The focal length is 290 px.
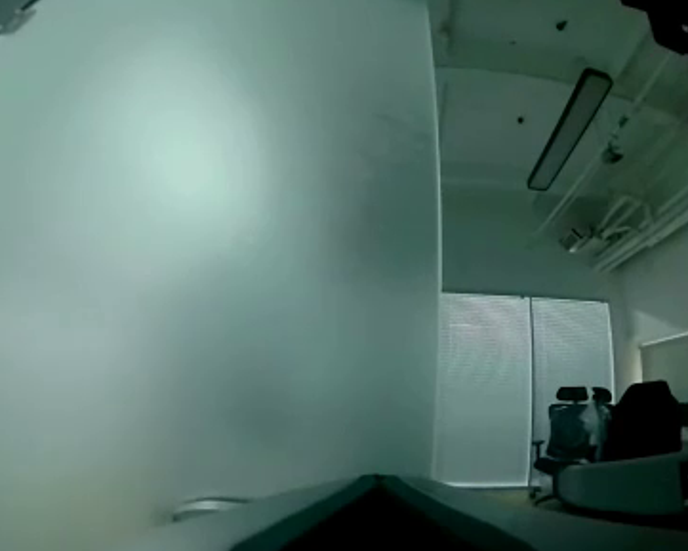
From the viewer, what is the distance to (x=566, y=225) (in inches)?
122.97

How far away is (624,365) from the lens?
2.370 metres

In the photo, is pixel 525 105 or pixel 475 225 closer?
pixel 525 105

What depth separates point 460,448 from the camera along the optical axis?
2459 millimetres

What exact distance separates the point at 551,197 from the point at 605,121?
1.425m

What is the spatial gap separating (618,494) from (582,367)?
3.582 metres

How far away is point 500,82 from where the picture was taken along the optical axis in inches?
88.89

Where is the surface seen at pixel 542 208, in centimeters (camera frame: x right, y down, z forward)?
(265.9, -102.2, 343.3)

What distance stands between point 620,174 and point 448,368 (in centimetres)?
312.2

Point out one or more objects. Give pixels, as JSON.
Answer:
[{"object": "handle", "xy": [212, 510]}, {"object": "door", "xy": [153, 277]}]

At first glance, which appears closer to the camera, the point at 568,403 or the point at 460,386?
the point at 568,403

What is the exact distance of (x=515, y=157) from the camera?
2991 millimetres

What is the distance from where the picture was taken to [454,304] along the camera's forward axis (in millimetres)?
3150

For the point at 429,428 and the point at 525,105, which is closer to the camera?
the point at 429,428

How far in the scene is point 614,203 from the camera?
98.09 inches

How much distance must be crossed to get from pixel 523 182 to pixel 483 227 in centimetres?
81.3

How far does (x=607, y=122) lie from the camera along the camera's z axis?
1.993 m

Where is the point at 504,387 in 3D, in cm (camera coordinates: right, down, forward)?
(171.9, 116.9, 261.6)
